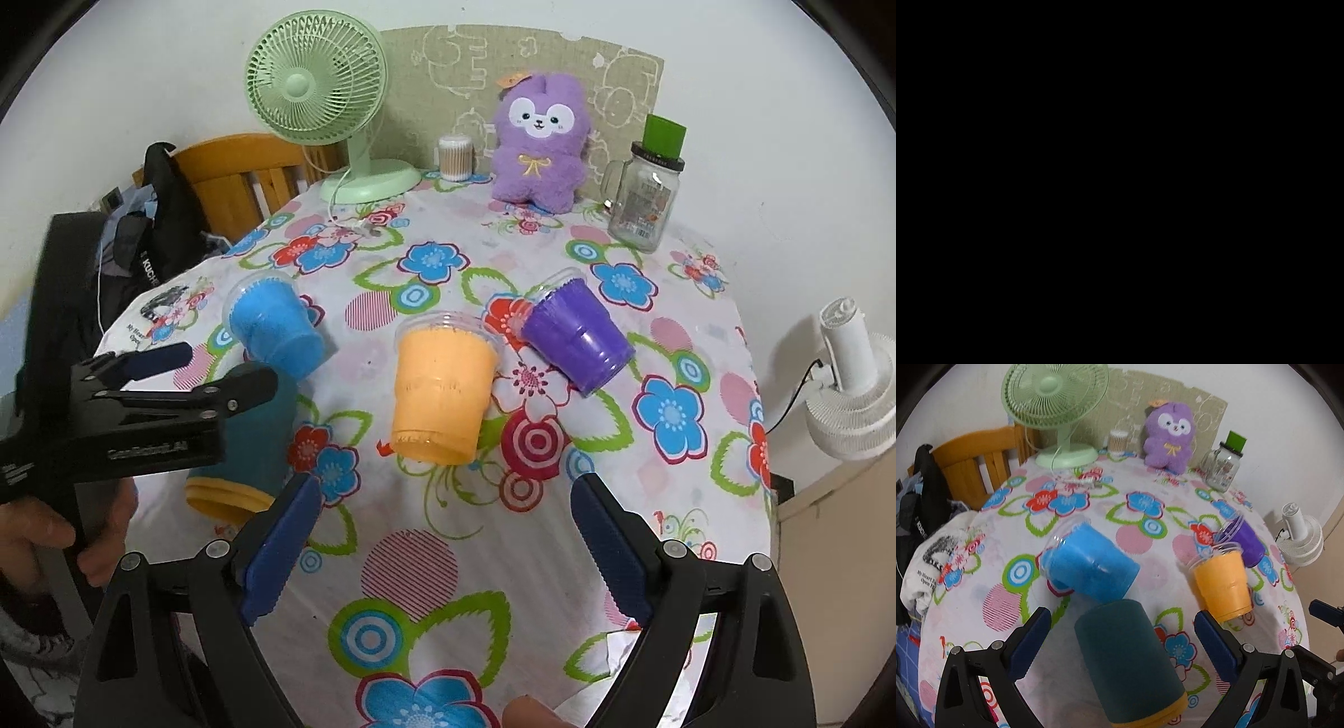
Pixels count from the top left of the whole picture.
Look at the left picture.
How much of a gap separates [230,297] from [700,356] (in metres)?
0.45

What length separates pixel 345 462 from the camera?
9.14 inches

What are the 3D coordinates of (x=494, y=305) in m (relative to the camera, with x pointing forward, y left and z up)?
(0.321, -0.045, 0.074)

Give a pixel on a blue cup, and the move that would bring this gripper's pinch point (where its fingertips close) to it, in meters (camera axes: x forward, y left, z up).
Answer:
[277, 331], offset (0.108, 0.128, 0.076)

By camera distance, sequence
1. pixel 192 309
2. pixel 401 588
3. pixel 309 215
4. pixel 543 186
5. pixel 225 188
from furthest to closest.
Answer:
pixel 225 188 → pixel 309 215 → pixel 543 186 → pixel 192 309 → pixel 401 588

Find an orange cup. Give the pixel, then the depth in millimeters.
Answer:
(440, 386), 199 millimeters

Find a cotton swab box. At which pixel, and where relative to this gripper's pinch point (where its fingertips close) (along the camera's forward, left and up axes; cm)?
(456, 156), offset (34.1, -1.7, 40.1)

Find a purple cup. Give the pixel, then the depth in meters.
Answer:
[579,335], 0.229 meters

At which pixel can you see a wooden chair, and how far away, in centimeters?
(235, 167), 60.9 centimeters

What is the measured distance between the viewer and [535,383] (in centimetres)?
26.7

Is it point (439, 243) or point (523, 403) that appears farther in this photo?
point (439, 243)

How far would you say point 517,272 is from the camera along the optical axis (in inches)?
13.85

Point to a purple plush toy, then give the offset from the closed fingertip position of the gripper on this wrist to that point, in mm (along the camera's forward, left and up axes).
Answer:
(536, 146), offset (243, -121, 355)

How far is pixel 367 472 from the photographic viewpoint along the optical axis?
0.23 m

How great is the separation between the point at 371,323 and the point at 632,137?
0.48m

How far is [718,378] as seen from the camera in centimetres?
26.7

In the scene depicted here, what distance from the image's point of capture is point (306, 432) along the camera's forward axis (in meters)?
0.25

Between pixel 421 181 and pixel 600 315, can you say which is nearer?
pixel 600 315

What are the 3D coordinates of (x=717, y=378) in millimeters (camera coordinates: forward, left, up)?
(267, -271, 5)

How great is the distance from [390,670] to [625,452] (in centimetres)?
21.8

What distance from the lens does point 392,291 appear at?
0.34 m

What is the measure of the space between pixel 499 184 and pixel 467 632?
52.1 cm

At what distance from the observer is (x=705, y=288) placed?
0.35 metres
